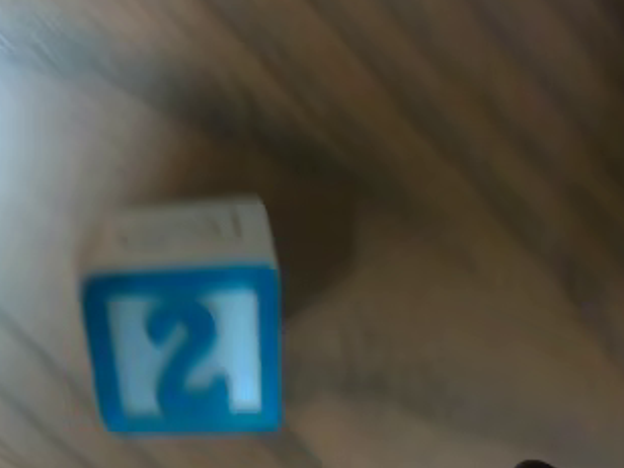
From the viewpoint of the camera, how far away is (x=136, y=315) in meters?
0.097

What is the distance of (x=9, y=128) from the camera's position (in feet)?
0.371

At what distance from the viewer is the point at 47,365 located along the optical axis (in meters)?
0.130

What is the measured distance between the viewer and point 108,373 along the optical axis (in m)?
0.100

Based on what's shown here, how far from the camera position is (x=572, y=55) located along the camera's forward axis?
0.123 m

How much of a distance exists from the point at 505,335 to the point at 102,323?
0.083 meters

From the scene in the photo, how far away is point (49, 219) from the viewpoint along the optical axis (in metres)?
0.120

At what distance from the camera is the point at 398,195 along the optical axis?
0.418ft

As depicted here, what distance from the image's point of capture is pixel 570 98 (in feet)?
0.411

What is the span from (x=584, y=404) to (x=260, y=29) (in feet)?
0.336

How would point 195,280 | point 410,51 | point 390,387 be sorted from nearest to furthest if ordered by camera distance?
point 195,280, point 410,51, point 390,387

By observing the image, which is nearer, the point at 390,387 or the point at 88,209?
the point at 88,209

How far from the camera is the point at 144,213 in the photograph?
119 millimetres

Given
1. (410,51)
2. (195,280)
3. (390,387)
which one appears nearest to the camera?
(195,280)

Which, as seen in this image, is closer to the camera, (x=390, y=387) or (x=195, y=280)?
(x=195, y=280)

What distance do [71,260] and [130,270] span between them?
0.034m

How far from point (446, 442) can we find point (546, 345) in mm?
29

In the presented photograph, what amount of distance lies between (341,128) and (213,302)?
42mm

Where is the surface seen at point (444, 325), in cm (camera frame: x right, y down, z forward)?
(2.6, 1.9, 13.8)

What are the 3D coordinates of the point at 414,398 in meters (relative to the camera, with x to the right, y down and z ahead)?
(0.021, 0.035, 0.144)

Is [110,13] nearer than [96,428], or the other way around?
[110,13]

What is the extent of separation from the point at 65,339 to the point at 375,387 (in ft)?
0.216

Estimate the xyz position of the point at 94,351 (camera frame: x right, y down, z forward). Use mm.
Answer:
(-34, 18, 98)
